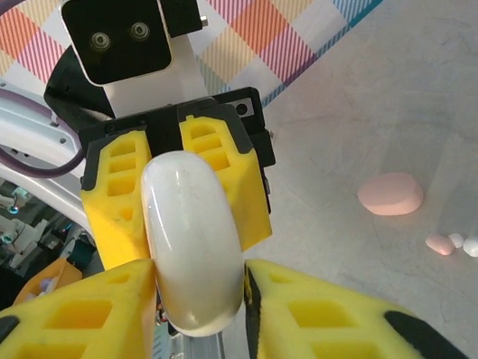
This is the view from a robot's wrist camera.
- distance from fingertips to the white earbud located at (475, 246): 29.7 cm
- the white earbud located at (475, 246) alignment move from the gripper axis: right by 22.4 cm; down by 12.6 cm
